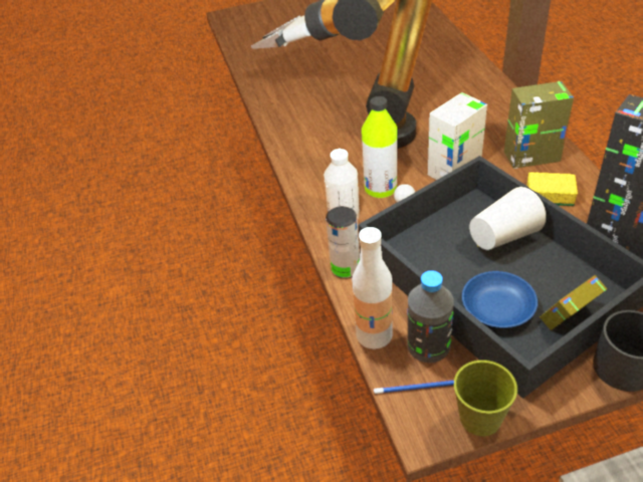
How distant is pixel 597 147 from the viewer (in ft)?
8.06

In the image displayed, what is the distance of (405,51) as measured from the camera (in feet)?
4.44

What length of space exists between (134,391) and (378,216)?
0.99 metres

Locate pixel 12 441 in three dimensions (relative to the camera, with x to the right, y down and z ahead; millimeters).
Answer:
(-802, 520, 1795)

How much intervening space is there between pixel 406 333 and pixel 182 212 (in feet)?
4.62

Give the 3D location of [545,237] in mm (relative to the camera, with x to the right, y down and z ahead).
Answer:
(412, -6, 1275)

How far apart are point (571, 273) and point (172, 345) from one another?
117.9 centimetres

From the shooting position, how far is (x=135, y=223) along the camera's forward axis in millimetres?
2364

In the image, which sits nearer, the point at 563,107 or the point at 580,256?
the point at 580,256

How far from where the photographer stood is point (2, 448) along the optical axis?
178.2 cm

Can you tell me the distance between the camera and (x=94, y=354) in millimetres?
1974

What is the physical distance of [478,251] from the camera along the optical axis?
4.143 feet

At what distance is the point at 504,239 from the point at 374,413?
0.74 metres

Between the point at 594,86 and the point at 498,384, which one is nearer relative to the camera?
the point at 498,384

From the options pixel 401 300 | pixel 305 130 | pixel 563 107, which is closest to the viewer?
pixel 401 300

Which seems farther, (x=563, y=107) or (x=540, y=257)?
(x=563, y=107)

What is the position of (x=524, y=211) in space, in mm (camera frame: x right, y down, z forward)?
(355, -52, 1207)

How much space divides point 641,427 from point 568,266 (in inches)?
27.79

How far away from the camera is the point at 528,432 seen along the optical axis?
1.00 meters

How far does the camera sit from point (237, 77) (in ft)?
5.79

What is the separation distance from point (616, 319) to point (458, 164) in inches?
17.97

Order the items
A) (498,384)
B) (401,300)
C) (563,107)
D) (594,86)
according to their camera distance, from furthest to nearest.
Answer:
(594,86) → (563,107) → (401,300) → (498,384)

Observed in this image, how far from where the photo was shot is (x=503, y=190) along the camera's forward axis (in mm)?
1319
